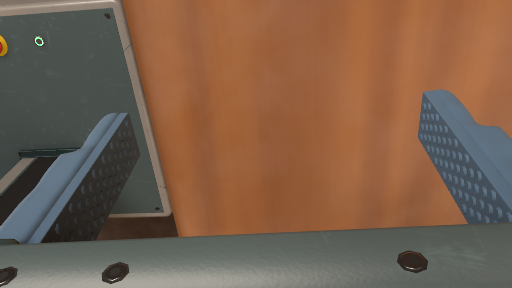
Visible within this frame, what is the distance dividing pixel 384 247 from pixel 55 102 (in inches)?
35.75

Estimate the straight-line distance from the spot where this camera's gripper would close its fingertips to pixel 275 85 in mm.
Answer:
100

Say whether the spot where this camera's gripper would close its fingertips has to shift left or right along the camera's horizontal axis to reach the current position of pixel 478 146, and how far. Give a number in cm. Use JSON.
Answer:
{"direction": "right", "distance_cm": 5.6}

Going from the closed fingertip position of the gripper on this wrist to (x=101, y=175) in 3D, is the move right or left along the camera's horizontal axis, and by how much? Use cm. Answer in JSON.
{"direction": "left", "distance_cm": 5.7}

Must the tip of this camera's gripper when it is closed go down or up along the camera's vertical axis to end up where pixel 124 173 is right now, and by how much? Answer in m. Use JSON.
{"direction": "down", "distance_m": 0.019}

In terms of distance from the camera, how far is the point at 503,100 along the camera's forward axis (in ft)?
0.834

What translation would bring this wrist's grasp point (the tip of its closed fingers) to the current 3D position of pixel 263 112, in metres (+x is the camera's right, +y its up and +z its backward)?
(-0.002, 0.013, -0.105)

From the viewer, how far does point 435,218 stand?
0.304 metres

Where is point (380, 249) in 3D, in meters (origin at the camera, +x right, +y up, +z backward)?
(0.021, -0.018, -0.072)

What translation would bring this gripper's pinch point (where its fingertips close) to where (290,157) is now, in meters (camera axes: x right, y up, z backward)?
(0.017, -0.017, -0.121)

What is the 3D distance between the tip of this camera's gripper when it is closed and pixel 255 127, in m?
0.112

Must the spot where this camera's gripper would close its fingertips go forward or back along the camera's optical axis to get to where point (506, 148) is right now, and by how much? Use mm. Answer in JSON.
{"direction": "back", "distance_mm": 48}

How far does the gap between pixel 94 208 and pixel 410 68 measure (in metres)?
0.196

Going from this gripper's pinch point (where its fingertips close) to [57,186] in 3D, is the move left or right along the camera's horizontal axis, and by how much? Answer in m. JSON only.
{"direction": "left", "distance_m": 0.064}

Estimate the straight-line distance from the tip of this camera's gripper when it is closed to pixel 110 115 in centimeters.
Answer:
6.3

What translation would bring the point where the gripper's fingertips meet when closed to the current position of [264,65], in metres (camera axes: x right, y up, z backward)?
(-0.002, 0.040, -0.089)

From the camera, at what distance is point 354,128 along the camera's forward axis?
27.1 cm

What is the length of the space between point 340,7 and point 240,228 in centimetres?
17.6

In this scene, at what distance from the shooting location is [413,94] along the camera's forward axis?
0.256 m

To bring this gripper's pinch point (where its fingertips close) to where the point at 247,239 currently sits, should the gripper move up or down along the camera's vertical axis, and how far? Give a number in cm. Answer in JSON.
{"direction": "down", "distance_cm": 2.5}
